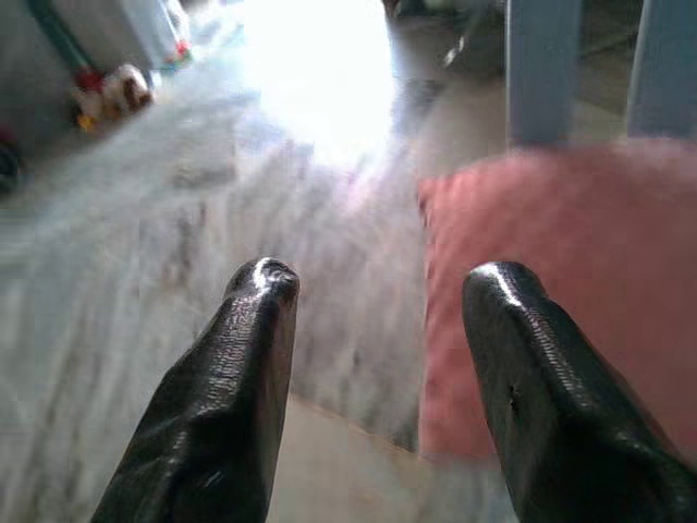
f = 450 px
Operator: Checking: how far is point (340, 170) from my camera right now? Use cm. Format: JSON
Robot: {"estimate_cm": 102.5}
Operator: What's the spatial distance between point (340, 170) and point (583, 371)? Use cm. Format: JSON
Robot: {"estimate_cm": 99.1}
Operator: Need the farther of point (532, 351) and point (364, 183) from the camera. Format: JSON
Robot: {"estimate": "point (364, 183)"}
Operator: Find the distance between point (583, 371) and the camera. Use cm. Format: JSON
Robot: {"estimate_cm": 6.3}
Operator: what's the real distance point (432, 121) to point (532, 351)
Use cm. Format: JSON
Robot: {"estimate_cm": 107.9}
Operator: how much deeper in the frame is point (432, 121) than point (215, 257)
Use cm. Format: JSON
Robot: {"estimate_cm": 14.9}
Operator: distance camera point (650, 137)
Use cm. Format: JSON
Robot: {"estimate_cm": 33.7}
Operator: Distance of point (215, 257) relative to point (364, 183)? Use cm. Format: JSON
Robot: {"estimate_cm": 35.7}
